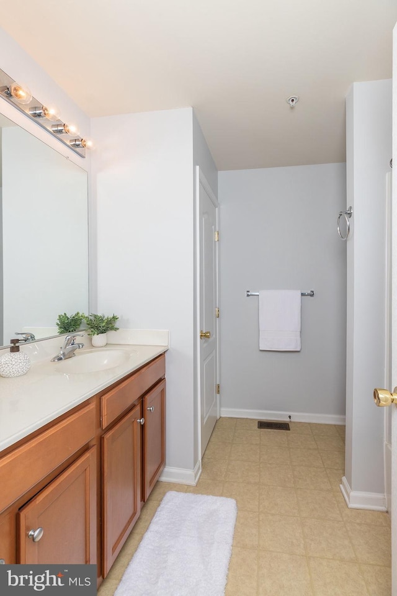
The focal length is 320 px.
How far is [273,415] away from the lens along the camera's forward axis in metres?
3.08

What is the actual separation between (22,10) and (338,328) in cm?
297

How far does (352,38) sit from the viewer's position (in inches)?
58.3

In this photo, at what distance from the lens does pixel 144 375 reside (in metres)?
1.67

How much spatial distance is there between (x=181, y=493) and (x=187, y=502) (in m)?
0.09

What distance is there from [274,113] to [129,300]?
1.54 metres

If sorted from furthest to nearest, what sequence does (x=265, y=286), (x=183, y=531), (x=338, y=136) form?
1. (x=265, y=286)
2. (x=338, y=136)
3. (x=183, y=531)

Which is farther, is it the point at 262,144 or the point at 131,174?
the point at 262,144

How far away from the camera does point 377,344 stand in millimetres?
1786

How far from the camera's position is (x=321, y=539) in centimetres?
159

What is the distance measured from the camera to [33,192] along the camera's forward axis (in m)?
1.63

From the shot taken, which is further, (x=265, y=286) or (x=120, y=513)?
(x=265, y=286)

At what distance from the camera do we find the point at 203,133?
2.37 meters

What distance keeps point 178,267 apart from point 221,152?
1.26m

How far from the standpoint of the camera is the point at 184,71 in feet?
5.55

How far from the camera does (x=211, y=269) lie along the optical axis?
9.27 ft

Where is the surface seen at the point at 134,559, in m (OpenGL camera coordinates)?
(-0.29, -1.17, -1.45)

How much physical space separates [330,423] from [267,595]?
192 cm

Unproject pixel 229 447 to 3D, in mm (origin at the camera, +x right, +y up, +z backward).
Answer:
(239, -1166, -2525)

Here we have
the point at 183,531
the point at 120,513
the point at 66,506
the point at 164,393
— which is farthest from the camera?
the point at 164,393

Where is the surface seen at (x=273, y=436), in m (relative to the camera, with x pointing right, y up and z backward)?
(0.63, -1.17, -2.74)

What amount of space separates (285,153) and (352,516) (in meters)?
2.59

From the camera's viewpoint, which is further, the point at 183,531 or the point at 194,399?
the point at 194,399
